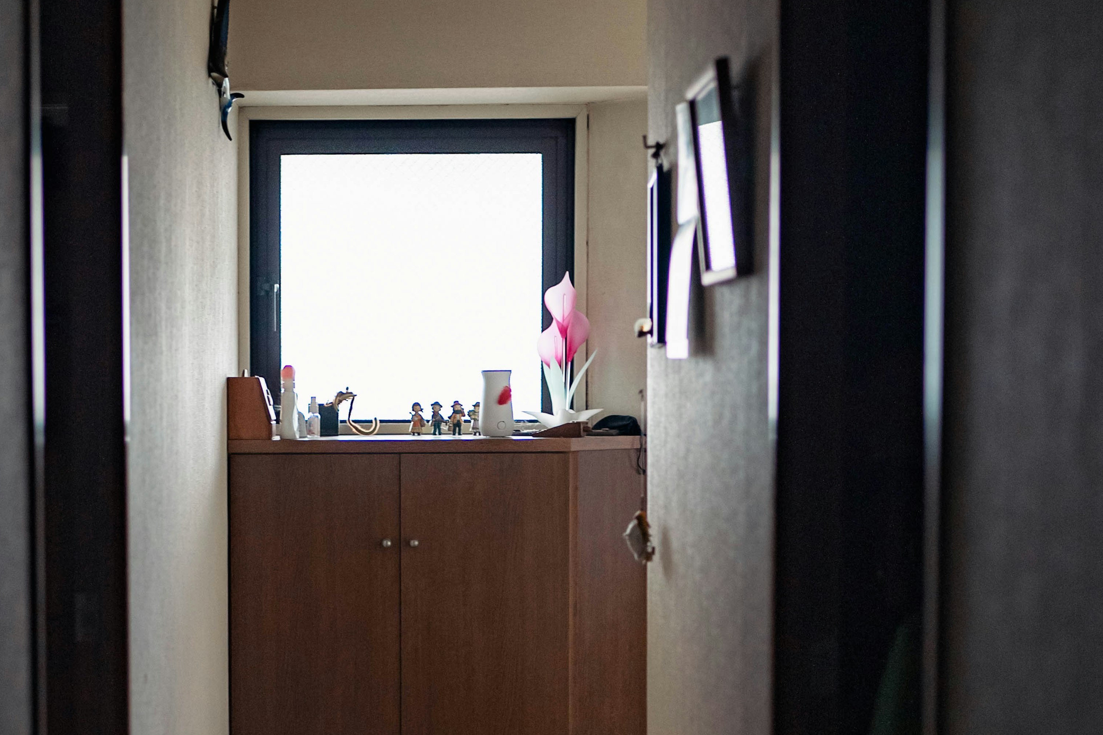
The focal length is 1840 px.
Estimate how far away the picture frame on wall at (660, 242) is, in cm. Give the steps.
Edges: (659, 161), (659, 345)
Real span ≈ 36.0 cm
Span in the image = 345 − 161 = 184 px
Depth = focal length × real span ÷ span in the image = 1840 × 36.0 ÷ 184 = 360.0 cm
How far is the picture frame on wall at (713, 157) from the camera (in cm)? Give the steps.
Edges: (707, 66), (726, 282)
Real span ≈ 32.6 cm
Span in the image = √((726 − 707)² + (282 − 66)²) = 217 px
Depth = focal length × real span ÷ span in the image = 1840 × 32.6 ÷ 217 = 276.4 cm
